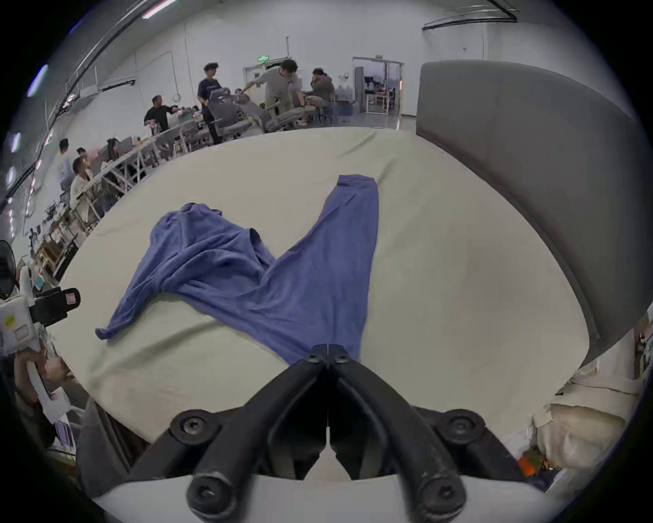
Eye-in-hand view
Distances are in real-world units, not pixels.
The point at (x=457, y=353) and the point at (x=218, y=221) sit about 465 mm from each other.
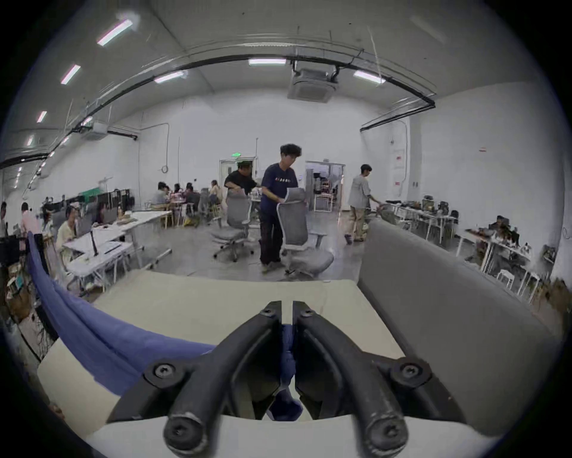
The point at (x=342, y=178) and the point at (x=190, y=329) sit about 7229 mm from each other.
